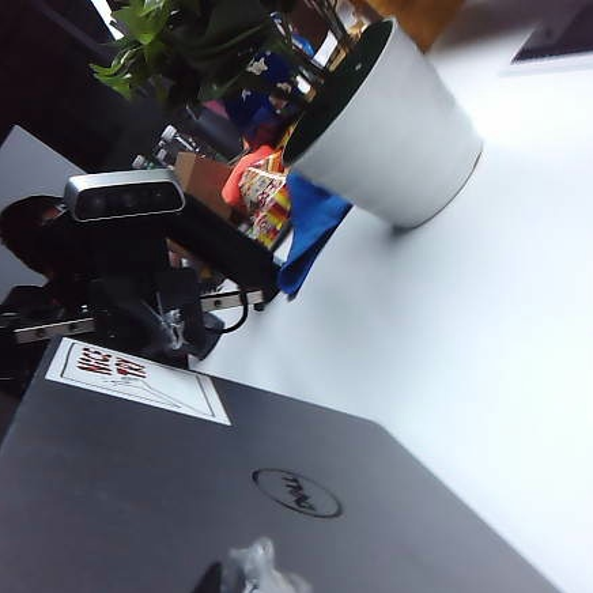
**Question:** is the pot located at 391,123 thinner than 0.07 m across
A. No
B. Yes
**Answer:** A

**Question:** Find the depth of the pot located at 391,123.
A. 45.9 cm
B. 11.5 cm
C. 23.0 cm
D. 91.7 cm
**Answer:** A

